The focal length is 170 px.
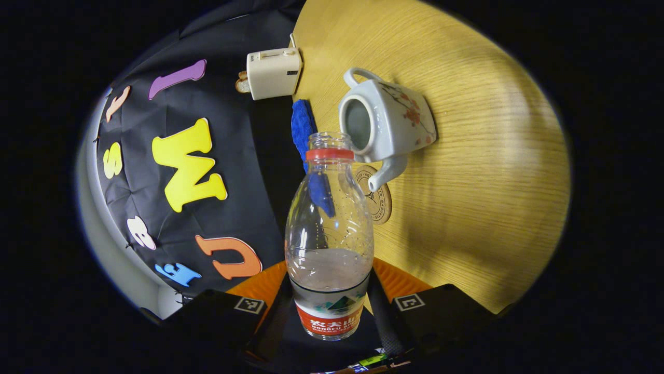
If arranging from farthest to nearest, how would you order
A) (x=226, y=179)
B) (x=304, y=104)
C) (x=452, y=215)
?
(x=226, y=179), (x=304, y=104), (x=452, y=215)

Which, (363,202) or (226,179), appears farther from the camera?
(226,179)

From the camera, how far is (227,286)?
60.2 cm

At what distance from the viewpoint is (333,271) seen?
78 mm

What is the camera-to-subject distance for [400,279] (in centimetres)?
8.5

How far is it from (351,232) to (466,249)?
0.440 ft

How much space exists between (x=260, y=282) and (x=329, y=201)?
0.075 m

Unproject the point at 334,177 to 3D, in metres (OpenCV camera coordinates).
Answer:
(0.002, -0.008, 0.086)

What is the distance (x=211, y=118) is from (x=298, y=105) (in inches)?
13.79

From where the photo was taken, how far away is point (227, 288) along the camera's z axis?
0.600 metres

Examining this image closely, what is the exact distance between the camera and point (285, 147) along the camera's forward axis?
1.823 feet

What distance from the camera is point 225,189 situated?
51.9cm

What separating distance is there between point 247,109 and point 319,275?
0.611 metres

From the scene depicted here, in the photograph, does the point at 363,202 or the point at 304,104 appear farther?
the point at 304,104

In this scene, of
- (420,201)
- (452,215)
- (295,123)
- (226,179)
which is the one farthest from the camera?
(226,179)

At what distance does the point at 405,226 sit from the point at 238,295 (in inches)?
8.09

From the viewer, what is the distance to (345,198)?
0.276ft

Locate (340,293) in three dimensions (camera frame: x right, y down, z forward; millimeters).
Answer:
(5, 65, 76)

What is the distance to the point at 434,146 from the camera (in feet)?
0.422

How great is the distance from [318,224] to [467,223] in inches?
5.39

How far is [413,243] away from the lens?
193 mm

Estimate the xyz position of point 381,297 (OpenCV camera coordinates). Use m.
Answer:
(0.029, 0.068, 0.072)

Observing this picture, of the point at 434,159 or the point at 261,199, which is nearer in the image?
the point at 434,159
